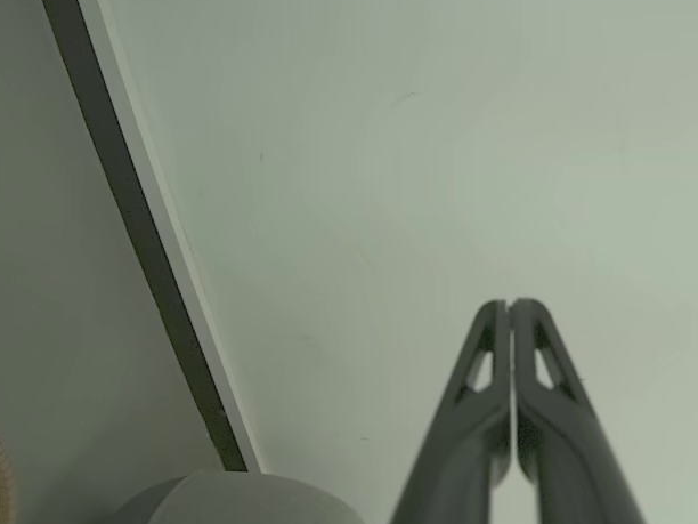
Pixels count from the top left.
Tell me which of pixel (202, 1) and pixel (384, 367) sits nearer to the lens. pixel (202, 1)
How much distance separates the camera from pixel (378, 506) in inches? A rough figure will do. 40 inches
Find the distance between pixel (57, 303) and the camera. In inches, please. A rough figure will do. 28 inches
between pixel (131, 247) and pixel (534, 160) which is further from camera pixel (131, 247)
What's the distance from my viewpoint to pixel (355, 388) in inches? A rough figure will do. 34 inches
